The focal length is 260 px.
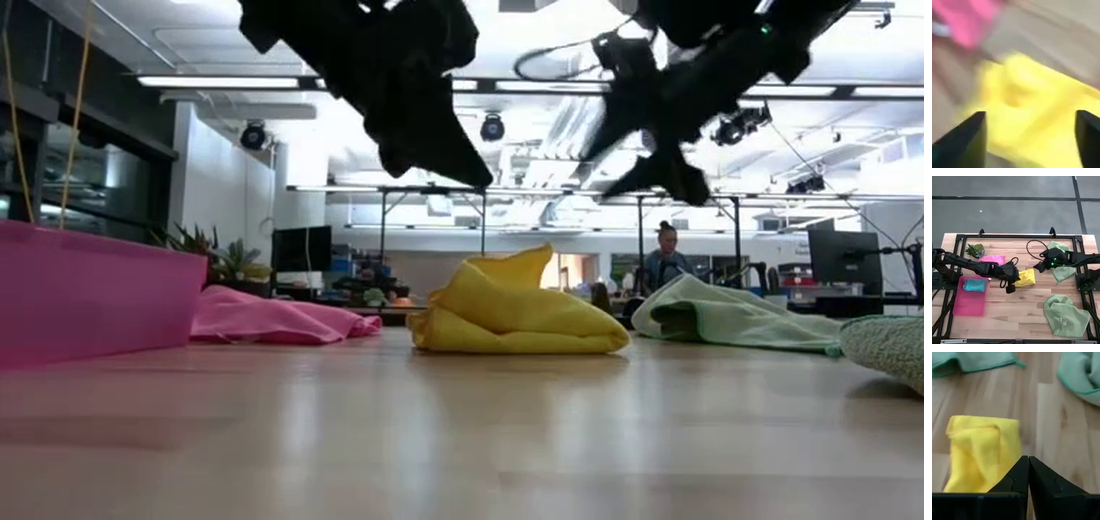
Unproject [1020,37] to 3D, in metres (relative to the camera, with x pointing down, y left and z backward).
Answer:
(-0.057, -0.005, -0.314)

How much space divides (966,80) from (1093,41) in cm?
17.5

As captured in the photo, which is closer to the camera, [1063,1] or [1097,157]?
[1097,157]

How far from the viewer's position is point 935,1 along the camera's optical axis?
16.59 inches

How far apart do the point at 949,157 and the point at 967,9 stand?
0.328 metres

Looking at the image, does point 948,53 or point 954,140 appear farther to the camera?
point 948,53

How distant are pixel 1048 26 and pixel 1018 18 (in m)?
0.047

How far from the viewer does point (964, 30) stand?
369mm

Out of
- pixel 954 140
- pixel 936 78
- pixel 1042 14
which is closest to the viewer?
pixel 954 140

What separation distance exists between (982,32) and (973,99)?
9.4cm

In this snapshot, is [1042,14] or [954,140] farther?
[1042,14]

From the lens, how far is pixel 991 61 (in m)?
0.332

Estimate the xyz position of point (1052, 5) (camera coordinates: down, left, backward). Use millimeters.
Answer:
(-90, -42, -297)

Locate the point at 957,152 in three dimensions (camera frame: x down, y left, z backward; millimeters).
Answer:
(18, 16, -70)

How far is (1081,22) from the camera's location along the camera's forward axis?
0.891ft

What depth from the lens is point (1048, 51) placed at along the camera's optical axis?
287 millimetres

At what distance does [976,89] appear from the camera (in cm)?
33.8

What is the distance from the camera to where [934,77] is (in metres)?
0.395

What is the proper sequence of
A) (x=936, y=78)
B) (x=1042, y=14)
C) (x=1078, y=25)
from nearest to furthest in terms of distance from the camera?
(x=1078, y=25)
(x=1042, y=14)
(x=936, y=78)

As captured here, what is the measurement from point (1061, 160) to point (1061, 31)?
134mm

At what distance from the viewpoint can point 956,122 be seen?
0.347 metres

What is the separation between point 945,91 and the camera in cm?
37.4

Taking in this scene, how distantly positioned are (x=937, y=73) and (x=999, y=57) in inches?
4.77
